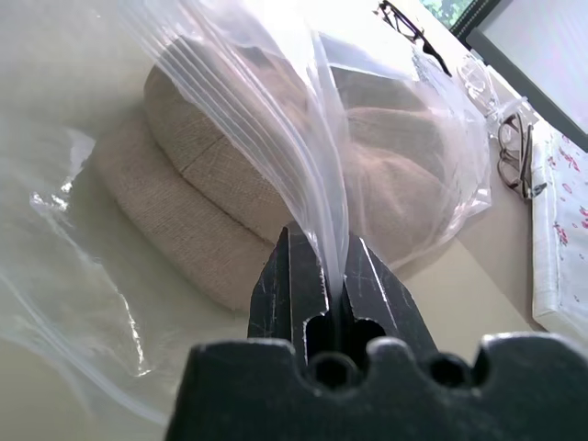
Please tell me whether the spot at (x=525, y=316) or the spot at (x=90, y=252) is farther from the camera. the spot at (x=525, y=316)
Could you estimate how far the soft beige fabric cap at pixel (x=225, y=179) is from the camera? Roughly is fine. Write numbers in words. fourteen centimetres
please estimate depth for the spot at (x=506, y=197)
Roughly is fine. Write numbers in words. thirty-five centimetres
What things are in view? Cap, clear plastic bag, glasses, floral-patterned item, gripper
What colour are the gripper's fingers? Black
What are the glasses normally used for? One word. Seeing
